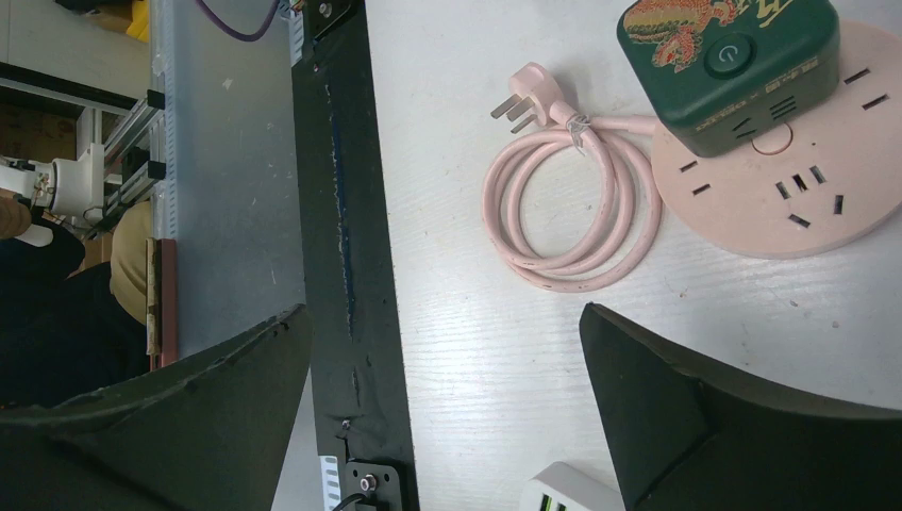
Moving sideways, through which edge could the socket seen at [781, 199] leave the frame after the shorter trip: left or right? Right.
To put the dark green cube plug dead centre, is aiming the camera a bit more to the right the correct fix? Yes.
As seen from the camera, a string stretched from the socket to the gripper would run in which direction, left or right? Left.
